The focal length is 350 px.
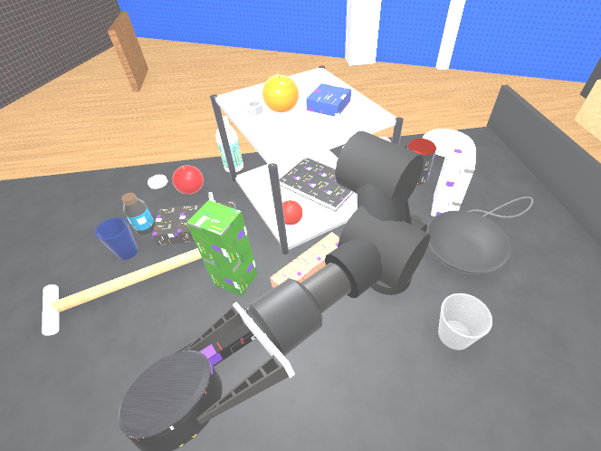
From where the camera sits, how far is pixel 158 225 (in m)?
0.859

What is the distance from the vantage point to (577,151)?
810 mm

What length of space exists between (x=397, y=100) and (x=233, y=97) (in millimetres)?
2021

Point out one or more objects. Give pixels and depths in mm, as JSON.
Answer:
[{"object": "hammer", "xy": [102, 289], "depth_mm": 762}, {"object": "box", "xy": [329, 100], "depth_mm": 743}, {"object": "gear", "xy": [157, 181], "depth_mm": 1018}, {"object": "book", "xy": [316, 184], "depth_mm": 947}]

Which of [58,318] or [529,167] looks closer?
[58,318]

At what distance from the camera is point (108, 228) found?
0.822 meters

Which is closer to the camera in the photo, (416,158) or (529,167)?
(416,158)

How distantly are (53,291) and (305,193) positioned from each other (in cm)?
60.0

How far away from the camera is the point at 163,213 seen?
888mm

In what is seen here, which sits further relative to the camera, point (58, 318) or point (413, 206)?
point (413, 206)

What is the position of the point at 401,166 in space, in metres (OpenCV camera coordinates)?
(0.119, -0.070, 0.396)

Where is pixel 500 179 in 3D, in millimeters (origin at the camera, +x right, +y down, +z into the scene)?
(575, -133, 957)

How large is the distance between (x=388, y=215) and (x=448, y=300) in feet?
1.058

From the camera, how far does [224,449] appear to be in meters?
0.562

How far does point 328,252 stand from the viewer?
0.774 meters

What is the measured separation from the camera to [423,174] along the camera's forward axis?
0.930 meters

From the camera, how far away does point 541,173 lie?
93.3 cm

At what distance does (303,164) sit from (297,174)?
0.048 meters
